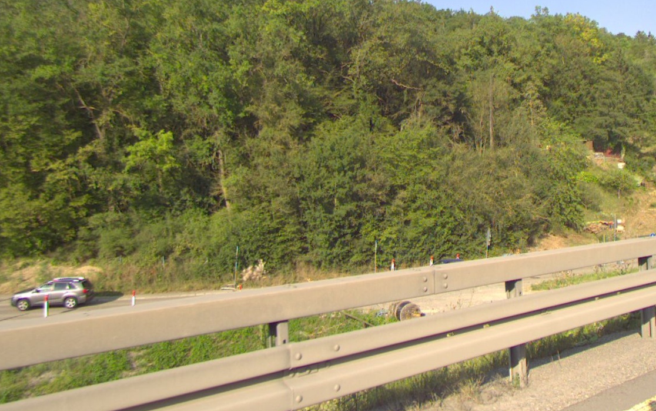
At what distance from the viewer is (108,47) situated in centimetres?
5187

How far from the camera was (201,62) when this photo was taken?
4647 centimetres

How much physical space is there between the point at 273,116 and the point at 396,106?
2317 centimetres

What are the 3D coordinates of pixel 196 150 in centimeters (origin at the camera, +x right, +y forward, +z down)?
(-1059, 4917, -439)

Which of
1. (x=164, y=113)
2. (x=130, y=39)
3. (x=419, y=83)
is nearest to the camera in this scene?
(x=164, y=113)

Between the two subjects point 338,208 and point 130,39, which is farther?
point 130,39

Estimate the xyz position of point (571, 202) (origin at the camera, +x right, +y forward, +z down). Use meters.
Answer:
(25.60, 58.96, -0.22)

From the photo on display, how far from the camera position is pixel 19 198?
4416cm

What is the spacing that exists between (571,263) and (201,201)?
36.1 meters

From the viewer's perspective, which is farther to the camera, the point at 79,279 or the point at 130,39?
the point at 130,39

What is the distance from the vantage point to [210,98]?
4560 cm

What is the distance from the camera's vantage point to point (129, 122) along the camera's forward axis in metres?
52.3

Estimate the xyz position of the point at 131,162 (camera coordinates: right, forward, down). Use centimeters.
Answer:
(-1477, 4628, -318)

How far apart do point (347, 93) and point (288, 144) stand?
15.6 meters

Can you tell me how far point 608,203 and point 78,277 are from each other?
60.4 metres

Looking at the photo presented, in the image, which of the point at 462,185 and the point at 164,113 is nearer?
the point at 462,185

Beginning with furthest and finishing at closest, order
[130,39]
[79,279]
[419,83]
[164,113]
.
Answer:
[419,83], [130,39], [164,113], [79,279]

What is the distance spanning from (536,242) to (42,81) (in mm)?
46651

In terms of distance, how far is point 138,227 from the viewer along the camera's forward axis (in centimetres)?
4861

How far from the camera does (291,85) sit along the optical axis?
53.8 metres

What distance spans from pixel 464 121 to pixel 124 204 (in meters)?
38.3

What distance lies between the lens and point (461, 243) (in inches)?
1961

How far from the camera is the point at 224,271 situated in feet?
148
